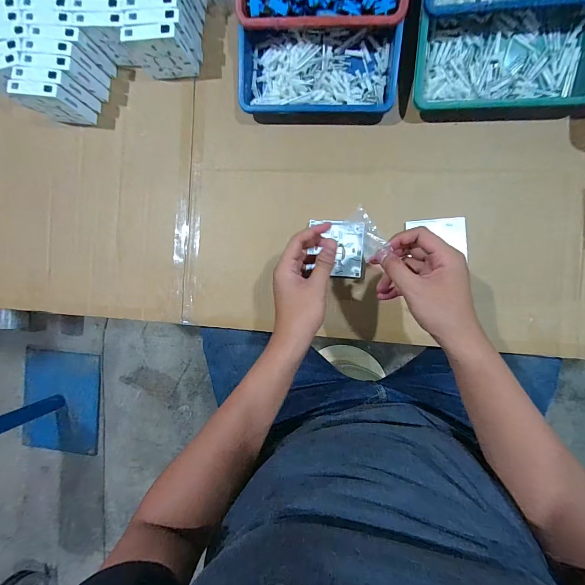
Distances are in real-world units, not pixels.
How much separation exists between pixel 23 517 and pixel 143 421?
82.8 centimetres

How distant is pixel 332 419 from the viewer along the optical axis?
395 millimetres

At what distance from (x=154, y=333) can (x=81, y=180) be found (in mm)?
886

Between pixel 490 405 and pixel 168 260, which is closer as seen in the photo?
pixel 490 405

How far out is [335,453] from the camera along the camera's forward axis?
1.057 ft

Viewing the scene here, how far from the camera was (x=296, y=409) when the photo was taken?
0.451 m

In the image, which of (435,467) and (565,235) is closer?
(435,467)

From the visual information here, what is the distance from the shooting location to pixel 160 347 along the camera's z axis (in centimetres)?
134.6

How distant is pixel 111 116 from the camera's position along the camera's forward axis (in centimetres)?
56.0

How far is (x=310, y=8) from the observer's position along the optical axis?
0.438 m

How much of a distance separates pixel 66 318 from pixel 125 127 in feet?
3.773

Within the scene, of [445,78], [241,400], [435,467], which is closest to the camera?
[435,467]

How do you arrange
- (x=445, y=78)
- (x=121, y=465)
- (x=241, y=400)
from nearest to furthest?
(x=241, y=400), (x=445, y=78), (x=121, y=465)

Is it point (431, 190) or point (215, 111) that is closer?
point (431, 190)

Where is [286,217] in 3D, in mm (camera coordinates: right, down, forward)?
(-10, -124, 515)

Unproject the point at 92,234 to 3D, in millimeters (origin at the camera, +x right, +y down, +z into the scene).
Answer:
(-367, -107, 569)

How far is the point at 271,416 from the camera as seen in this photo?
37.4cm

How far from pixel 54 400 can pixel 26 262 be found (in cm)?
111.5

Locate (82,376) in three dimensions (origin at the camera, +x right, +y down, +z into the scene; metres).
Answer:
(-0.952, 0.379, 1.408)

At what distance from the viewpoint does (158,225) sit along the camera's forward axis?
0.553 m

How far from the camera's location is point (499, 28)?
1.420 feet

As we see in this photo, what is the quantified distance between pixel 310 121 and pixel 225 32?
0.693 ft

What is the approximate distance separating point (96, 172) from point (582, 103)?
0.766 m
